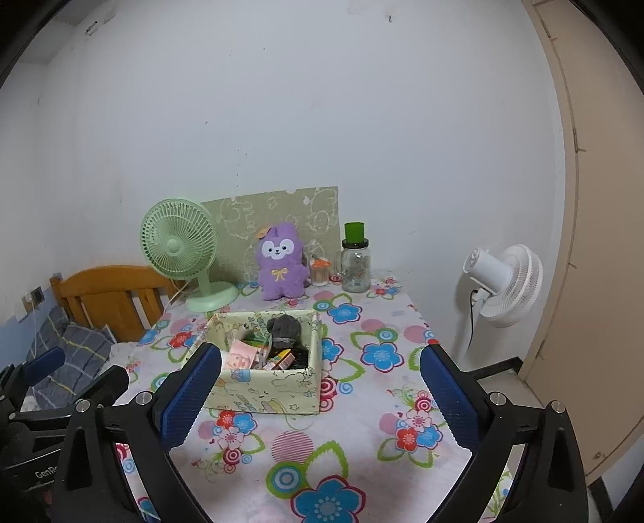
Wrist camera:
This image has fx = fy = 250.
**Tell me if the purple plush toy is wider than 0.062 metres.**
Yes.

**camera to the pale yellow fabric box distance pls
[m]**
0.305

